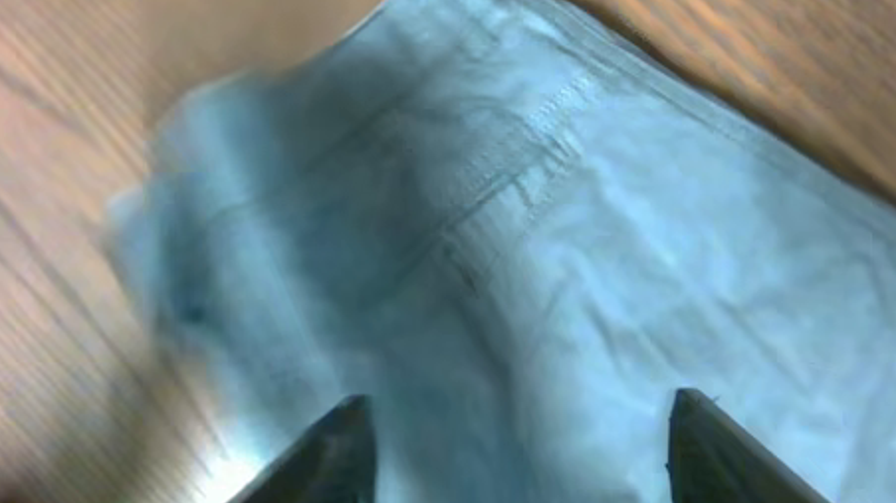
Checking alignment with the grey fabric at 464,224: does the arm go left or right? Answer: left
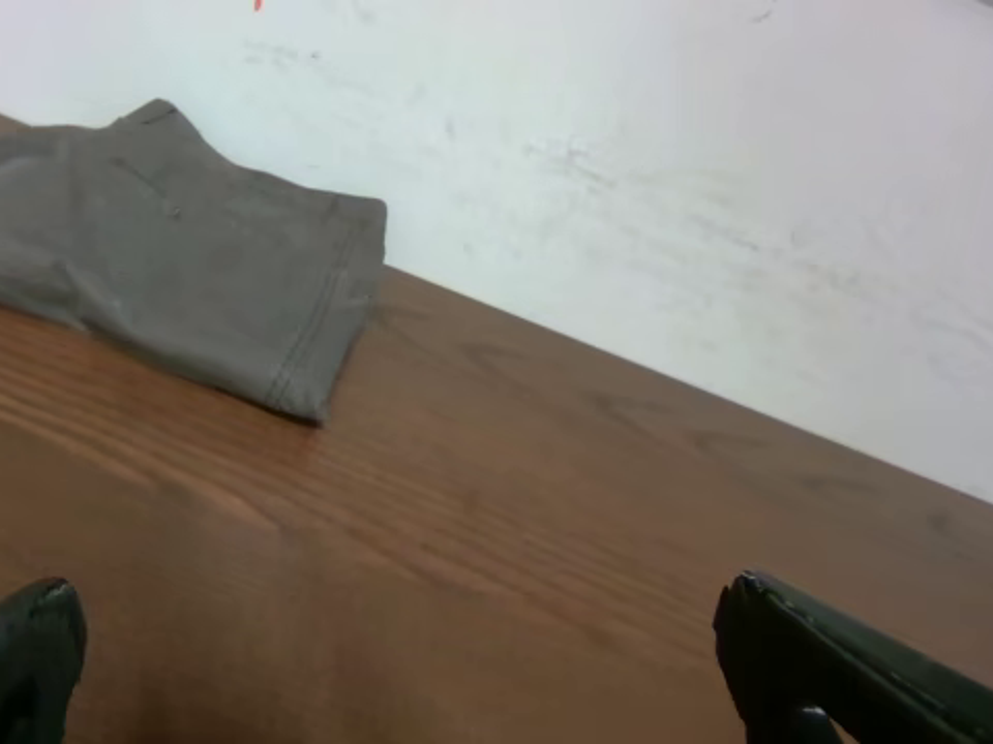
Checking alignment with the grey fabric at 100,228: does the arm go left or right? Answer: left
